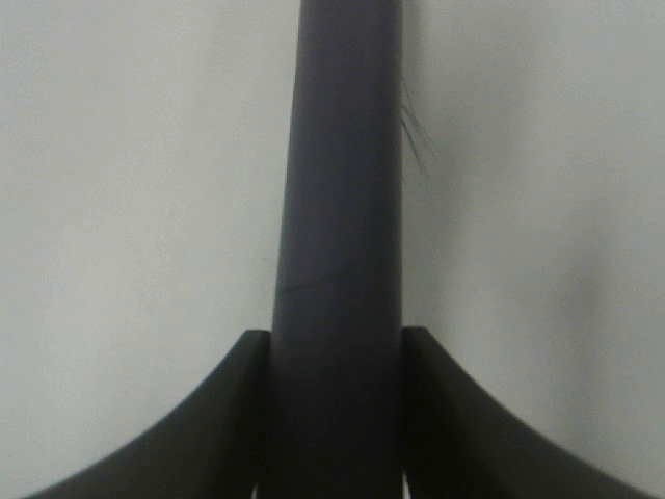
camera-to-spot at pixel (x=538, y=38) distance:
0.267 m
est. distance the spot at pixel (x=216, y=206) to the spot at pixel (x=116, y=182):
0.048 m
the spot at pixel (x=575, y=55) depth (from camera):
0.270 m
